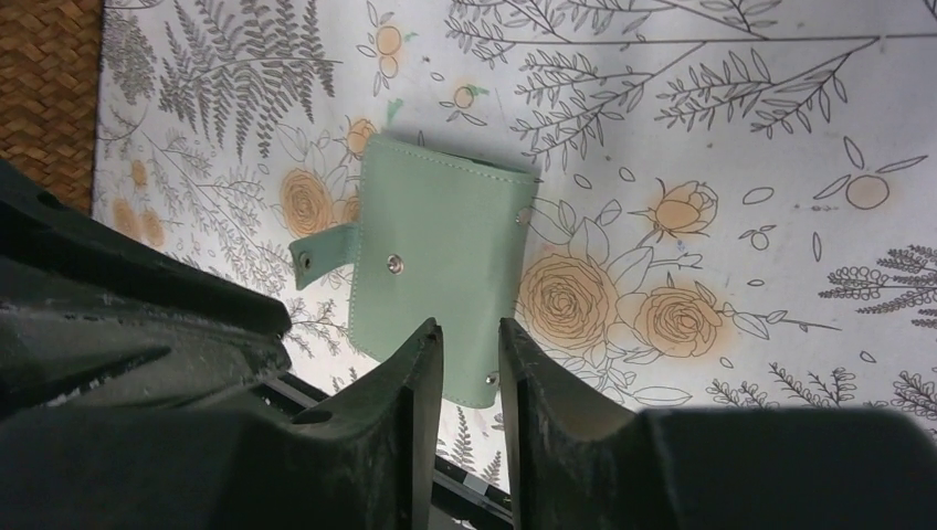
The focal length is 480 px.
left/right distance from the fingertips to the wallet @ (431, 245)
Left by 0.6 inches.
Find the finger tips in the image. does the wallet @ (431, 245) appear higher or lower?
Higher.
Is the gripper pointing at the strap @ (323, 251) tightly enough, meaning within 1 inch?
No.
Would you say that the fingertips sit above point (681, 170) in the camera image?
No.
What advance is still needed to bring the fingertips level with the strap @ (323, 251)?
2.4 inches.
